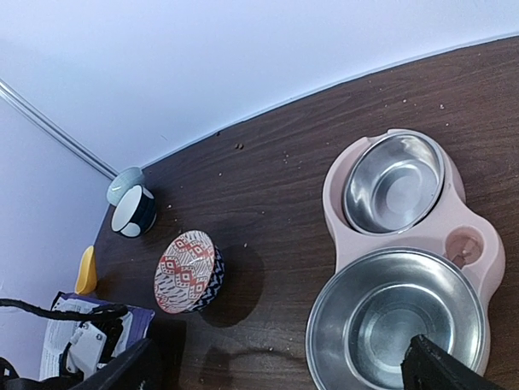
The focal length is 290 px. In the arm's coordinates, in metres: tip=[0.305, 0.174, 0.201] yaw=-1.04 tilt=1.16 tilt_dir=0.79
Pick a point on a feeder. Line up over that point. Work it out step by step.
Feeder: pixel (475, 248)
Where the gripper would land: (385, 372)
Offset right in the image ~ 0.098 m
Offset up in the image ~ 0.078 m
Image right, in the arm's axes = (cos(yaw), sin(yaw)) = (cos(-1.04), sin(-1.04)) = (0.506, -0.862)
Image up, in the arm's axes = (-sin(yaw), cos(yaw)) = (0.862, 0.506)
Move = offset right * image right + offset up * image up = 0.098 * (0.506, -0.862) + 0.078 * (0.862, 0.506) = (0.117, -0.045) m
New position = tip + move = (0.305, 0.174) + (0.117, -0.045) = (0.422, 0.129) m
Distance to move = sqrt(0.117**2 + (-0.045)**2) = 0.125 m
Already lined up (within 0.02 m)? 0.125 >= 0.02, so no
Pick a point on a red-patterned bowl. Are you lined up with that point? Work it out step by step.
Red-patterned bowl: pixel (188, 273)
Where the gripper would land: (385, 372)
Offset right in the image ~ -0.234 m
Offset up in the image ~ 0.145 m
Image right, in the arm's axes = (cos(yaw), sin(yaw)) = (cos(-1.04), sin(-1.04)) = (0.506, -0.862)
Image up, in the arm's axes = (-sin(yaw), cos(yaw)) = (0.862, 0.506)
Move = offset right * image right + offset up * image up = -0.234 * (0.506, -0.862) + 0.145 * (0.862, 0.506) = (0.007, 0.275) m
New position = tip + move = (0.305, 0.174) + (0.007, 0.275) = (0.312, 0.449) m
Distance to move = sqrt(0.007**2 + 0.275**2) = 0.275 m
Lined up (within 0.02 m)? 0.275 >= 0.02, so no
